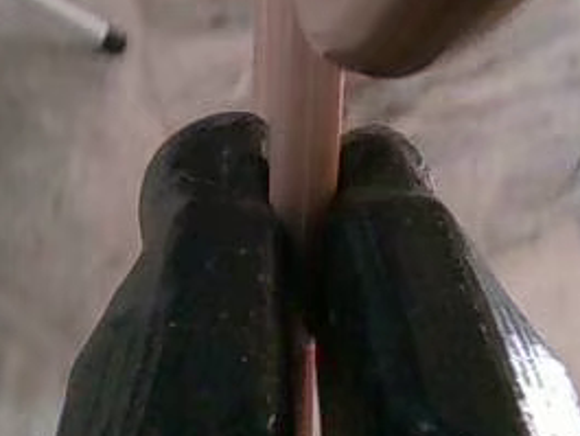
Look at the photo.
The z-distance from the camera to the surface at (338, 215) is eight centimetres.
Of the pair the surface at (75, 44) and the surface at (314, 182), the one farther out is the surface at (75, 44).
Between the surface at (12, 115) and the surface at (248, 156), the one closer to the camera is the surface at (248, 156).
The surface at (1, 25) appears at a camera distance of one hundred three centimetres.
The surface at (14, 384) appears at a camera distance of eighty-two centimetres.
